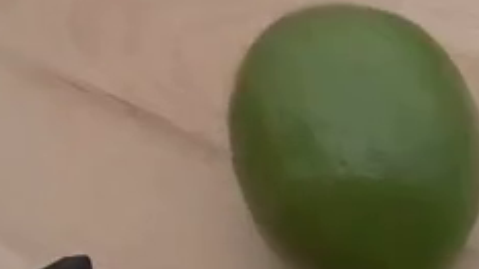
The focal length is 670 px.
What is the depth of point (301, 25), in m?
0.123
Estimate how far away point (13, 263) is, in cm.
15.6
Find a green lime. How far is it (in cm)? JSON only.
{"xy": [356, 126], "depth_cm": 10.9}
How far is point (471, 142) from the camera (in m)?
0.113
